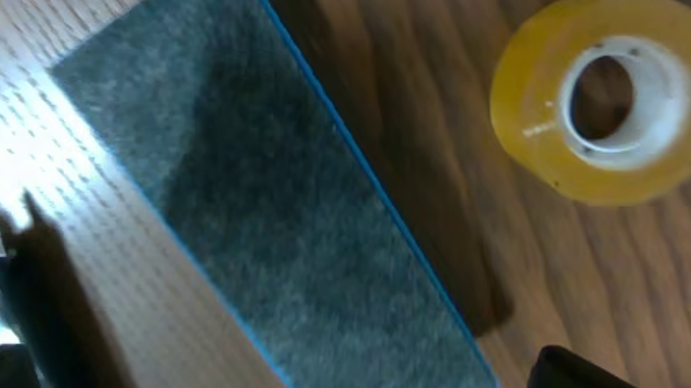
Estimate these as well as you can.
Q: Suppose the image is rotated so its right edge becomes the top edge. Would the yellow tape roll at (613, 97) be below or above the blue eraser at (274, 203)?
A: above
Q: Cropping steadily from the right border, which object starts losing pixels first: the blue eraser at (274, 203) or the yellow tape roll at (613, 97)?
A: the yellow tape roll
